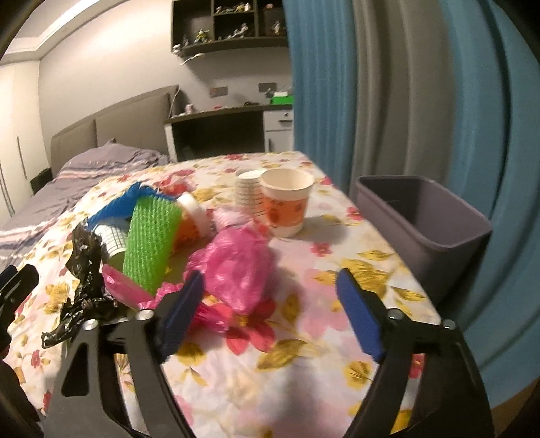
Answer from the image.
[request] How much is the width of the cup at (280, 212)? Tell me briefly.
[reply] About 2.3in across.
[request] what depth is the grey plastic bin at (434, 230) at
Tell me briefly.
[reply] Maybe 14.7in.
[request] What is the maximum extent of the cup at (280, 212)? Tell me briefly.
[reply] around 3.7in
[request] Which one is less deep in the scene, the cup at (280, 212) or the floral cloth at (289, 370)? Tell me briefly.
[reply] That would be the floral cloth.
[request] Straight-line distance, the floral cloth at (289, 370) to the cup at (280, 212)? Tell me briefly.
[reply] I get 7.3in.
